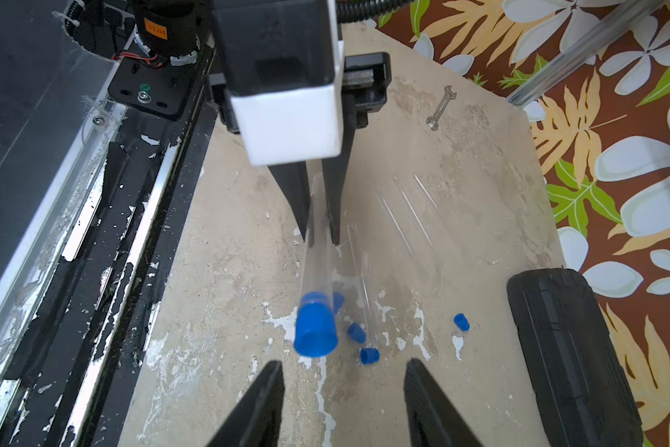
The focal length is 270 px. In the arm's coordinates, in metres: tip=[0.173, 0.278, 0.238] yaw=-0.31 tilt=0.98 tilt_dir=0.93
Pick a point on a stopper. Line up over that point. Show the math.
Stopper: at (315, 330)
Spot straight below the gripper: (248, 364)
Offset right in the picture ≈ -0.012 m (measured parallel to the ground, though from here the point appears right of the landing spot)
Offset up in the picture ≈ 0.013 m
Picture right, in the arm's axes = (cos(yaw), sin(yaw)) = (cos(-0.31), sin(-0.31)) = (0.952, -0.305)
Picture up, in the arm's axes = (-sin(yaw), cos(yaw)) = (0.305, 0.952)
Move = offset right × picture right + offset up × picture up = -0.012 × (0.952, -0.305) + 0.013 × (0.305, 0.952) = (-0.007, 0.016) m
Goal = tip + move = (0.173, 0.278) + (-0.007, 0.016) = (0.166, 0.294) m
Distance to move = √((-0.007)² + 0.016²) = 0.017 m
Lined up before moving (within 0.02 m)? 0.017 < 0.02, so yes
